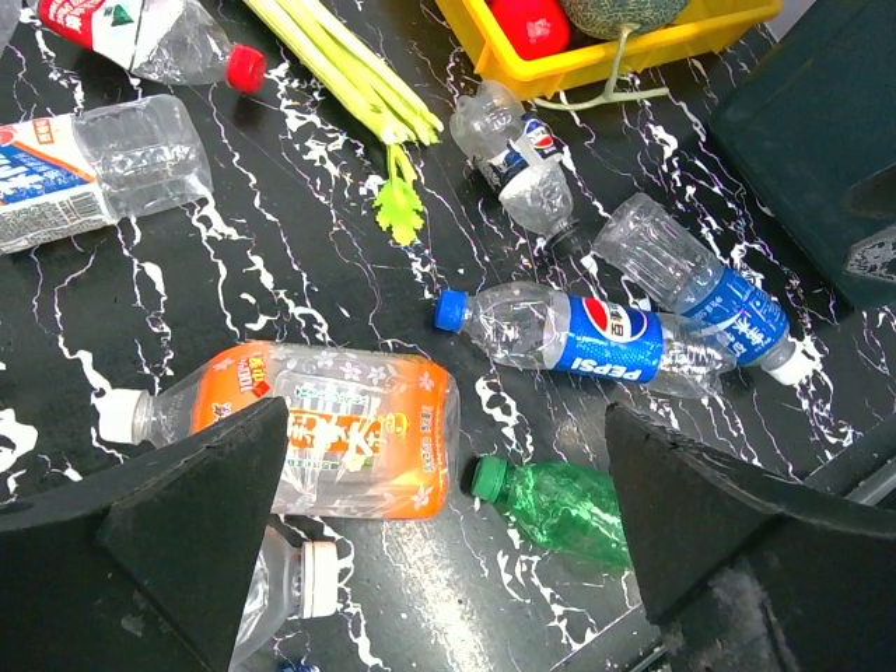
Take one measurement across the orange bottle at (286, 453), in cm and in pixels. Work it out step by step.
Real size ≈ 9.6 cm
Opposite edges: (281, 514), (296, 344)
Apparent size = sqrt((296 - 281)^2 + (514 - 344)^2) = 171 px
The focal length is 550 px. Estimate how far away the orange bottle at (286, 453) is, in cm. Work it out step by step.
Depth = focal length * real size / apparent size = 550 * 9.6 / 171 = 30.9 cm
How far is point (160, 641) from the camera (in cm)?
8.6
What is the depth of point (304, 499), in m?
0.295
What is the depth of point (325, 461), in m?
0.301
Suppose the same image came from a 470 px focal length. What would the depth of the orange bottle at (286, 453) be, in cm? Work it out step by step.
Depth = focal length * real size / apparent size = 470 * 9.6 / 171 = 26.4 cm
